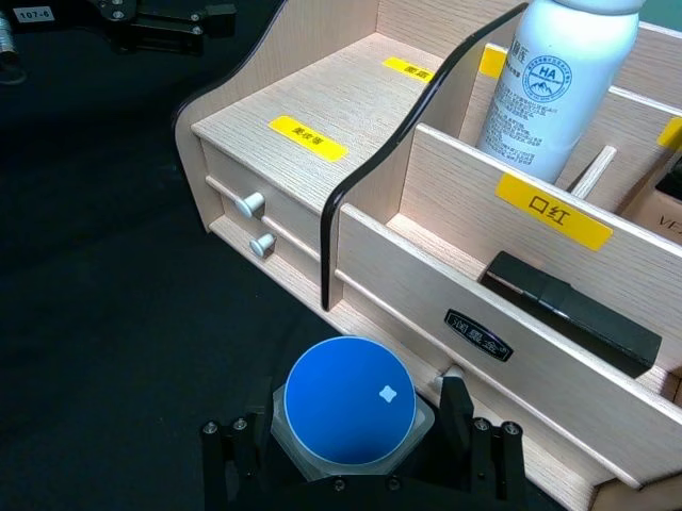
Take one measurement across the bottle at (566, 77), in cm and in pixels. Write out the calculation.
Real size: about 4.2 cm
Edge pixels: (510, 50), (604, 95)
Apparent size = sqrt((604 - 510)^2 + (95 - 50)^2) = 104 px
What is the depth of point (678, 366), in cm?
18.3
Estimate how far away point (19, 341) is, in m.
0.24
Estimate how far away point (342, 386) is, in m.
0.17
